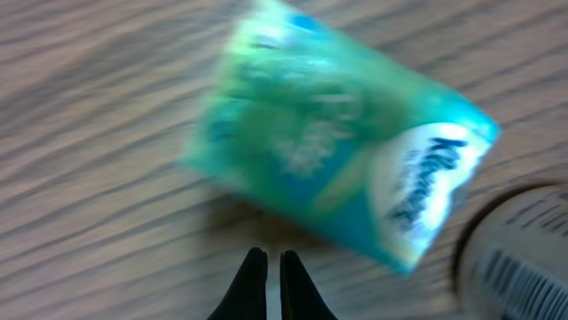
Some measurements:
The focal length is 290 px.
<question>I need to know: is the point at 317,305 nearer the camera than the point at 392,306 is?
(A) Yes
(B) No</question>
<answer>A</answer>
<question>how far is it the point at 64,221 to the point at 461,280
(A) 1.9 in
(B) 3.3 in
(C) 1.1 in
(D) 5.9 in</question>
<answer>D</answer>
<question>Checking: how far is the point at 64,221 from my camera right now?
(A) 2.2 in
(B) 4.3 in</question>
<answer>B</answer>
